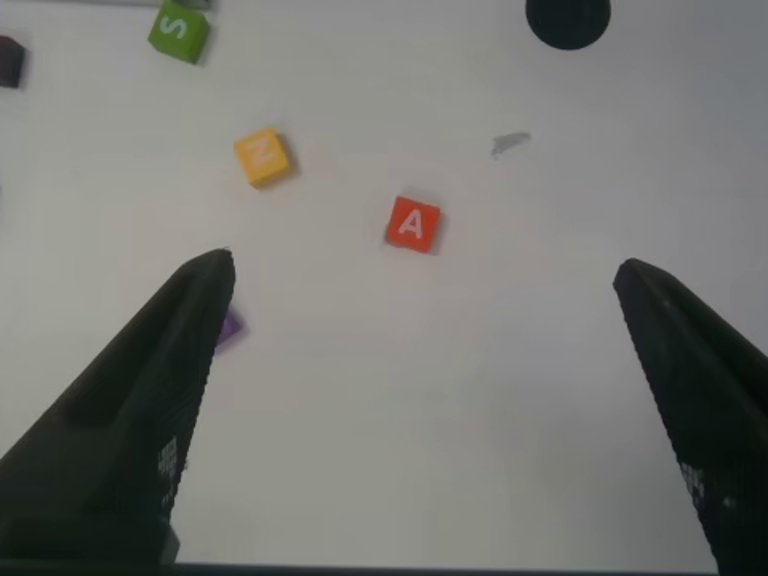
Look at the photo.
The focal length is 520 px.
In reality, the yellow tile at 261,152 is 3.0 centimeters wide.
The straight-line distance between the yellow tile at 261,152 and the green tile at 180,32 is 9.8 centimeters.
